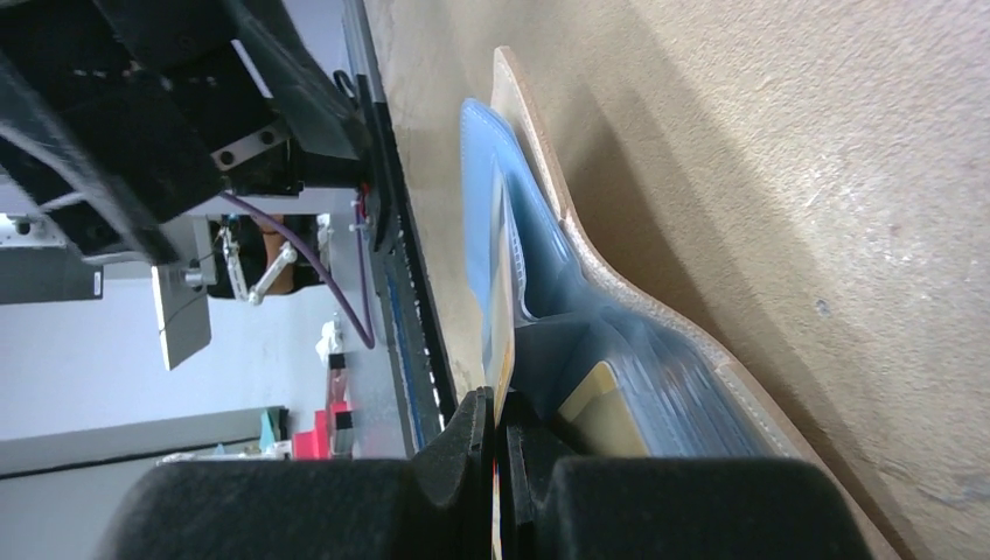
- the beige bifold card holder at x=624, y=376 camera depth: 11.4 cm
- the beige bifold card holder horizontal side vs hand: right
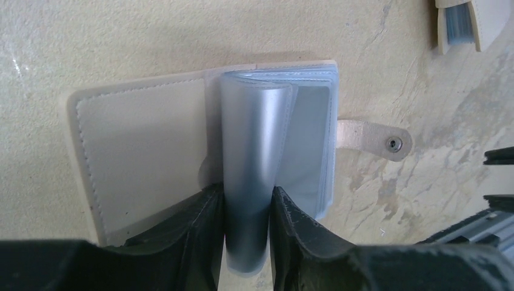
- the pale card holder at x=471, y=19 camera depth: 18.0 cm
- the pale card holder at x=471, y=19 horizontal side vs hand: right
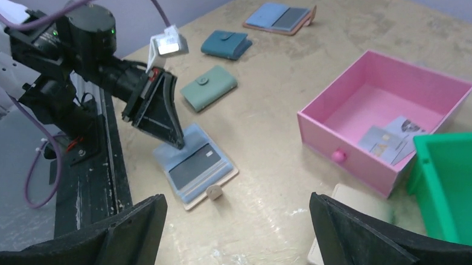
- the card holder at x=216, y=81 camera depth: 55.2 cm
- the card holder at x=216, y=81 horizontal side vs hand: left
